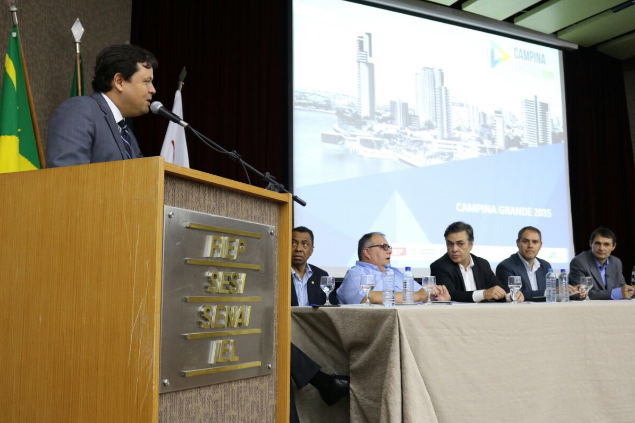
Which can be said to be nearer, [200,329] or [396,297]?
[200,329]

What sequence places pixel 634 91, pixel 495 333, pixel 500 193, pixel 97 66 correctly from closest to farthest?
pixel 97 66 → pixel 495 333 → pixel 500 193 → pixel 634 91

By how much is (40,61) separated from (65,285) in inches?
89.9

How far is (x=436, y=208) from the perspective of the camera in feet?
16.3

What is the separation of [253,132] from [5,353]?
11.3ft

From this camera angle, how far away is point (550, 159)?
5.69 m

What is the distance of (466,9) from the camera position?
203 inches

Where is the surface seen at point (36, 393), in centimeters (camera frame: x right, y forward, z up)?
(-47, 101, -30)

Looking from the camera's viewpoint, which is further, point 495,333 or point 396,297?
point 396,297

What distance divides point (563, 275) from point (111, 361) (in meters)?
2.19

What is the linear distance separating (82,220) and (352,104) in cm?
386

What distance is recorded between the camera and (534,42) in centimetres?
573

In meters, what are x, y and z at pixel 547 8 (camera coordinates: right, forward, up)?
(1.96, 5.16, 1.73)

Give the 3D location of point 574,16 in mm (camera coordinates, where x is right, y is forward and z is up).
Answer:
(2273, 5358, 1730)

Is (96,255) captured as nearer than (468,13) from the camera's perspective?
Yes

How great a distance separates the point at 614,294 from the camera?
3134 mm

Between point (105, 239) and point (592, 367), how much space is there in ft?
5.60

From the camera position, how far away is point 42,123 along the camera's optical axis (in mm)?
2986

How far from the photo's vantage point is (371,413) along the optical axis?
6.16 feet

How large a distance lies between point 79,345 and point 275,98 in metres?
3.64

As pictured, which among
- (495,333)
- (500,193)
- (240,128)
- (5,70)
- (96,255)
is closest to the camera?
(96,255)

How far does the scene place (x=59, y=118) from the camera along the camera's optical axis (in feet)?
4.50

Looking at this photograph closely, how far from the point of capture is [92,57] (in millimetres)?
3305
